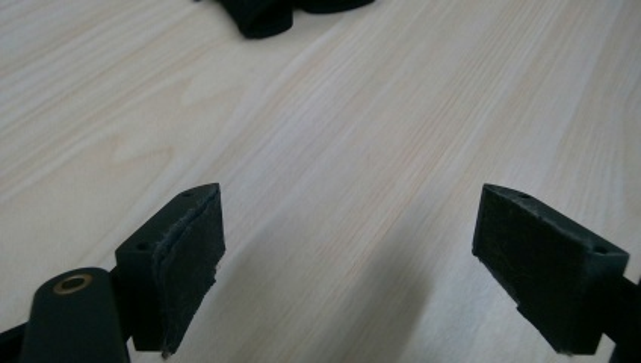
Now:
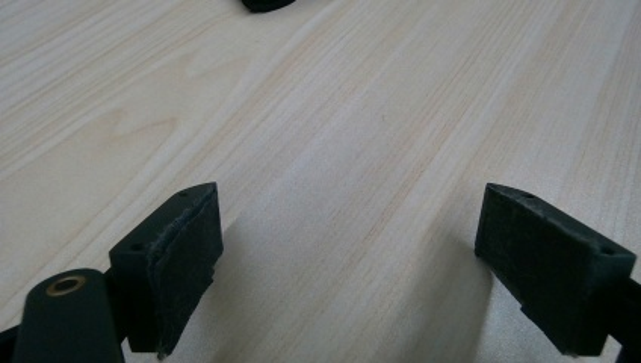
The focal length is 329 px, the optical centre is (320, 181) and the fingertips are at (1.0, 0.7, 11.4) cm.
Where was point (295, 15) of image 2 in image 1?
[289, 44]
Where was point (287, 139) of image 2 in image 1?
[284, 170]
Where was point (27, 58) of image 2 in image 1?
[20, 74]
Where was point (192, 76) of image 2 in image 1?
[188, 104]
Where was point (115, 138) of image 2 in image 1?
[113, 166]
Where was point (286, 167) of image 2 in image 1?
[284, 195]
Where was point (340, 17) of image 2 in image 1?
[333, 48]
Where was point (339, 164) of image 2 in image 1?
[340, 185]
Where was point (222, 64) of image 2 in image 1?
[218, 92]
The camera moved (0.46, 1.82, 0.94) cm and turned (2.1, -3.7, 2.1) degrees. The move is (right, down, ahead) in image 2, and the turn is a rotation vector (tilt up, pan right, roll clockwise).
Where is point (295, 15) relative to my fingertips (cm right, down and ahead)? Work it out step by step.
In image 1: (289, 44)
Lens distortion: small
Corrected for the turn = (289, 44) rotated by (-2.1, 3.7, -2.1) degrees = (306, 59)
Disparity in y = 59 − 15 = 44 px
Pixels from centre = 59 − 181 = -122 px
Depth = (focal length × move down − pixels from centre × move ahead) ÷ disparity = (329 × 1.82 − (-122) × 0.94) ÷ 44 = (598.78 − (-114.68)) ÷ 44 = 713.46 ÷ 44 = 16.2 cm
Right of the camera = (x − centre x) × depth ÷ focal length = (295 − 320) × 16.2 ÷ 329 = -1.2 cm
Down from the camera = (y − centre y) × depth ÷ focal length = (15 − 181) × 16.2 ÷ 329 = -8.2 cm
Offset = (right, down, depth) − fingertips = (-1.2, -8.2, 16.2) − (1.0, 0.7, 11.4) = (-2.2, -8.9, 4.8) cm
Would closing now pinch that exact spot? no
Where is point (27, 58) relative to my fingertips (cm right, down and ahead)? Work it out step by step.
In image 1: (20, 74)
Lens distortion: small
Corrected for the turn = (20, 74) rotated by (-2.1, 3.7, -2.1) degrees = (56, 102)
Disparity in y = 102 − 58 = 44 px
Pixels from centre = 102 − 181 = -79 px
Depth = (focal length × move down − pixels from centre × move ahead) ÷ disparity = (329 × 1.82 − (-79) × 0.94) ÷ 44 = (598.78 − (-74.26)) ÷ 44 = 673.04 ÷ 44 = 15.3 cm
Right of the camera = (x − centre x) × depth ÷ focal length = (27 − 320) × 15.3 ÷ 329 = -13.6 cm
Down from the camera = (y − centre y) × depth ÷ focal length = (58 − 181) × 15.3 ÷ 329 = -5.7 cm
Offset = (right, down, depth) − fingertips = (-13.6, -5.7, 15.3) − (1.0, 0.7, 11.4) = (-14.6, -6.4, 3.9) cm
Would closing now pinch that exact spot? no
